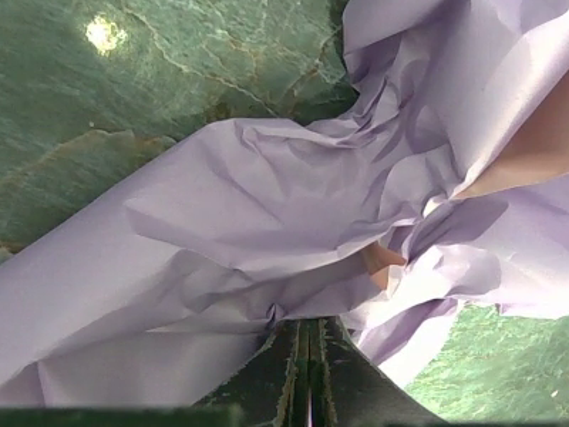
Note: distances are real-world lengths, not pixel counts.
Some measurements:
Q1. Distance of the spot at pixel (347, 373) relative to the spot at pixel (198, 34)?
A1. 7.3 cm.

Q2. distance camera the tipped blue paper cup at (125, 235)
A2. No tipped blue paper cup in view.

Q3. Measure the spot at pixel (165, 69) to the crumpled lilac paper at (279, 214), straight line.
A3. 3.9 cm.

